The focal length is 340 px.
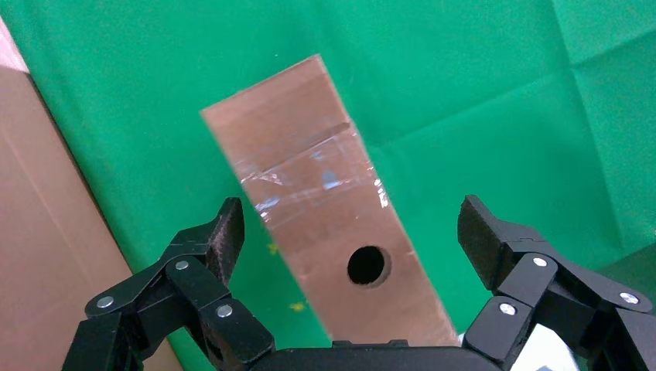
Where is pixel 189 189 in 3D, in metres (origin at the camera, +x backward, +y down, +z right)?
(-0.320, 0.000, -0.132)

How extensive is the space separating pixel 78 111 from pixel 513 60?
44.2 cm

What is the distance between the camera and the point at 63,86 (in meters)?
0.286

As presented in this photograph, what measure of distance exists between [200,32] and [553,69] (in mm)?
386

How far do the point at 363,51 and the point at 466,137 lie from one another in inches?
6.12

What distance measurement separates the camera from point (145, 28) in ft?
0.960

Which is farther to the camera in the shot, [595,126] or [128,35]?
[595,126]

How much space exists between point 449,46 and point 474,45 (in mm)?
30

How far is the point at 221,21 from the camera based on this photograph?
0.303m

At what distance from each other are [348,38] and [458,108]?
0.147 metres

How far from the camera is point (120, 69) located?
294 millimetres

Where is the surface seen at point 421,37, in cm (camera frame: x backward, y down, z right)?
(-35.3, -16.0, 9.8)

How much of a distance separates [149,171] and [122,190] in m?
0.030

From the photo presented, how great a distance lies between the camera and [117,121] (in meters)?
0.299

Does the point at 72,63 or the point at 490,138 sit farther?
the point at 490,138

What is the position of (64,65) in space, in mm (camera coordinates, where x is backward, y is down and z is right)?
(-285, -107, -226)

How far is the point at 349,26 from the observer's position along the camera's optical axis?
0.336 metres

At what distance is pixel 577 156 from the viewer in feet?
1.374

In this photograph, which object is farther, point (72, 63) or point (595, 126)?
point (595, 126)

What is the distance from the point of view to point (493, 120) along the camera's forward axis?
39.0cm

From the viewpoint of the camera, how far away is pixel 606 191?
17.11 inches
